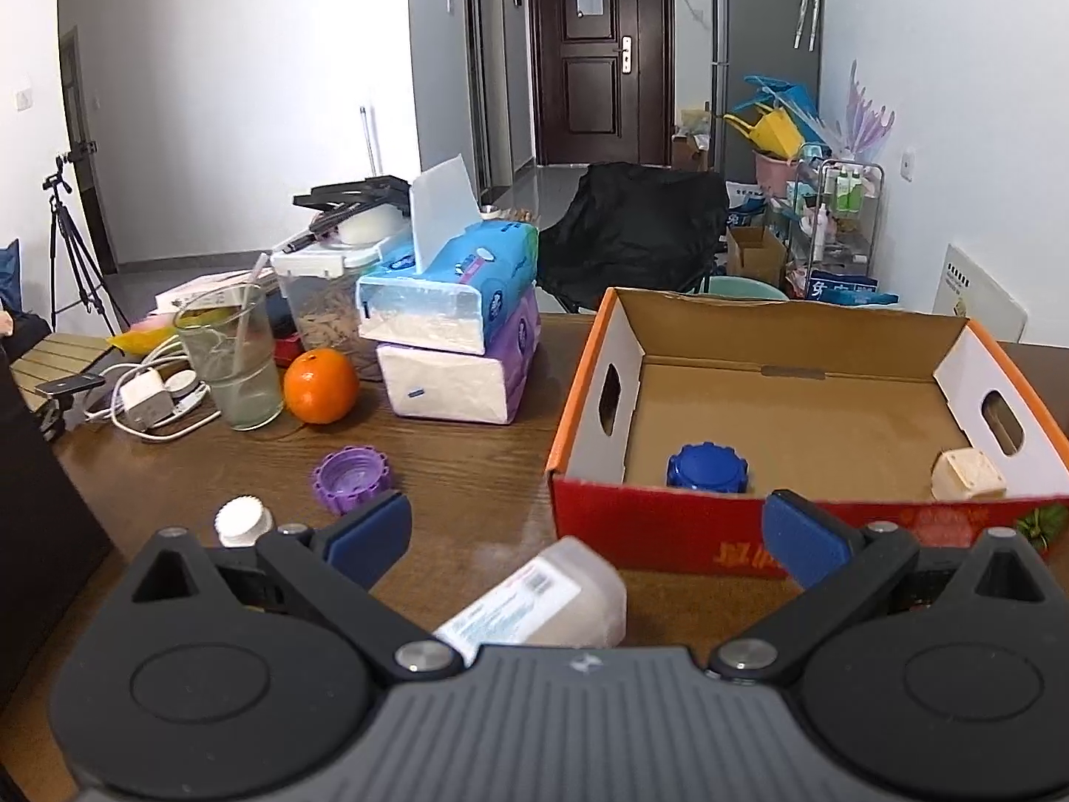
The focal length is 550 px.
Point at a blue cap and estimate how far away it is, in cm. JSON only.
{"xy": [708, 469], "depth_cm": 34.7}
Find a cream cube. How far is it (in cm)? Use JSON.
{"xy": [967, 474], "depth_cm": 30.3}
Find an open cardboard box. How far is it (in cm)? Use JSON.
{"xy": [690, 527], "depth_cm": 27.2}
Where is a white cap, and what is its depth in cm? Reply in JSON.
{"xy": [241, 521], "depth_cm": 30.9}
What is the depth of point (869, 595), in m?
0.071
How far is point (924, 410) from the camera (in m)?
0.417
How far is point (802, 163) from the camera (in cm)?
194.5
